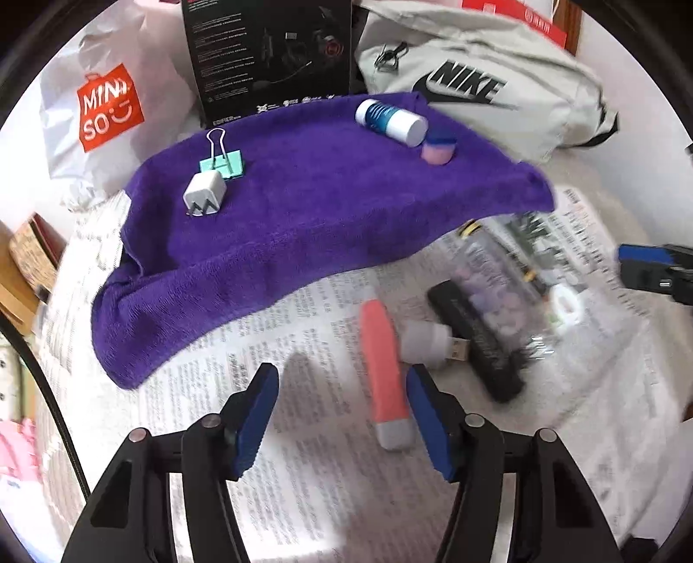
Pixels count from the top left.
Q1. Does the point at (x=396, y=256) appear closer to the camera than the point at (x=265, y=512) in this picture? Yes or no?
A1. No

Q2. Does the point at (x=361, y=296) appear closer to the camera than the point at (x=221, y=421) in this picture? Yes or no?
A2. No

Q3. Does the point at (x=380, y=395) appear closer to the camera than the point at (x=237, y=398) in this picture? Yes or no?
A3. No

Q4. Tell me how far into the scene the point at (x=457, y=199) sits, measured from the camera. Measure in mm.
A4. 157mm

Q5. Now find how far the point at (x=396, y=256) is from the point at (x=221, y=421). Measure in mm.
A5. 136mm

